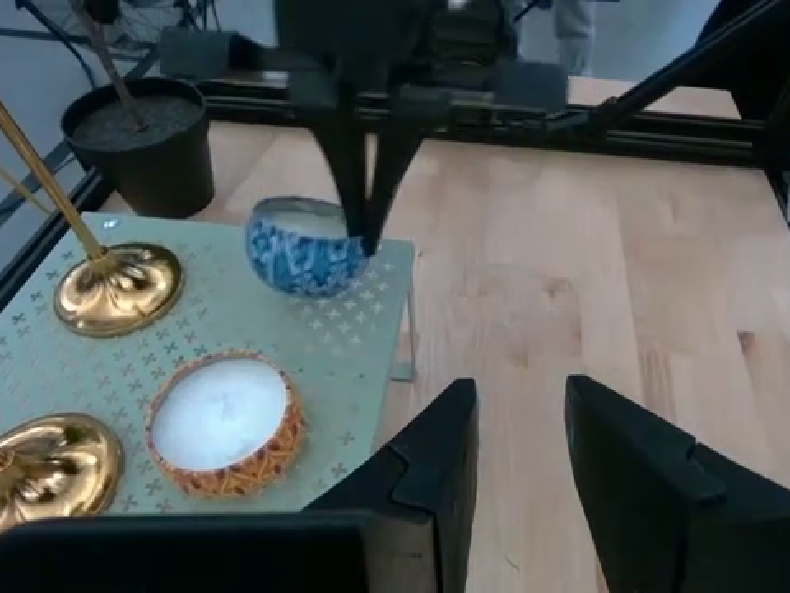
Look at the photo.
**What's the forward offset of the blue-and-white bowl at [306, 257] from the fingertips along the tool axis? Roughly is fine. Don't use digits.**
Fifteen centimetres

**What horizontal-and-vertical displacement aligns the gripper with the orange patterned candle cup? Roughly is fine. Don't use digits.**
Left eleven centimetres, then down seven centimetres

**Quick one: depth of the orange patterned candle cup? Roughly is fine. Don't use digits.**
Twenty-two centimetres

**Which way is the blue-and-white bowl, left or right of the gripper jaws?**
Left

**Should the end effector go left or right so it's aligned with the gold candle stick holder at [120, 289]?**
Left

